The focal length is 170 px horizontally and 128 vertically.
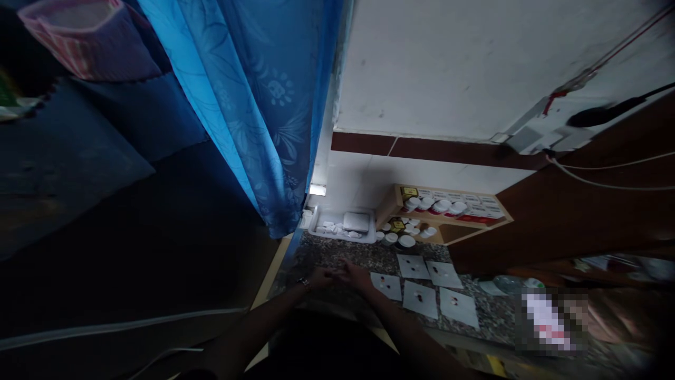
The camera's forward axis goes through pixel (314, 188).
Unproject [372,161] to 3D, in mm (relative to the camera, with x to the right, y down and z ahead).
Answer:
(175, -109, 503)

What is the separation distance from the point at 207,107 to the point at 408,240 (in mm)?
796

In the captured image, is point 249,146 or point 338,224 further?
point 338,224

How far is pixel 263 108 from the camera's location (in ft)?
0.96

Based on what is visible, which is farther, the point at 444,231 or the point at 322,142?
the point at 444,231

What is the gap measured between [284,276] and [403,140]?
0.69 meters

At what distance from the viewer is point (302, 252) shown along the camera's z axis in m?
0.67

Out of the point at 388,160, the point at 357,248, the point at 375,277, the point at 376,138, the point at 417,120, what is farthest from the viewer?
the point at 357,248

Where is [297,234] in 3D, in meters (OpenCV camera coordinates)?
(-0.072, 0.264, 0.727)

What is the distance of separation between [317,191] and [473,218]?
532 millimetres

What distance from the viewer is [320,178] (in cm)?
72.1

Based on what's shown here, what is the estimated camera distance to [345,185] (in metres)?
0.64

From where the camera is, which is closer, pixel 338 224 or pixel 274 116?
pixel 274 116

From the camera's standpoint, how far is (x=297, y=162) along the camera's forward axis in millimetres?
412

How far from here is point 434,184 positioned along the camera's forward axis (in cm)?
52.9

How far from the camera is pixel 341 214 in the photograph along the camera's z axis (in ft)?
2.53

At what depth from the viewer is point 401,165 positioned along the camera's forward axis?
0.49 meters

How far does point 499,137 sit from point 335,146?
0.37m

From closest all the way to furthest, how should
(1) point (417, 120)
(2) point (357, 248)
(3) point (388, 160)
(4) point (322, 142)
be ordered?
(1) point (417, 120)
(3) point (388, 160)
(4) point (322, 142)
(2) point (357, 248)

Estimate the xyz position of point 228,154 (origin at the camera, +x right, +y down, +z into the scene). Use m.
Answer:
(-0.260, -0.138, 0.509)

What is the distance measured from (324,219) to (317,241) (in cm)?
13.9

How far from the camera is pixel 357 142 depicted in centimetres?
45.5

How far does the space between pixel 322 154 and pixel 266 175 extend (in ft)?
0.70
